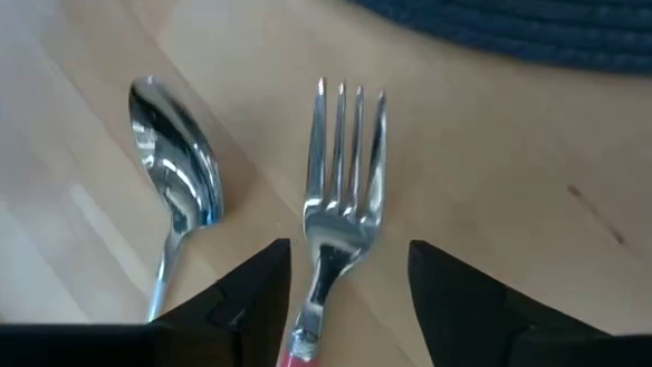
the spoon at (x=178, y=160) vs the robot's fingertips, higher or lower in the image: Higher
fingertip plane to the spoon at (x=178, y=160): 2 centimetres
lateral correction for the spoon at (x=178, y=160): Left
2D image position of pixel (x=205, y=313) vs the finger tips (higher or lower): Lower
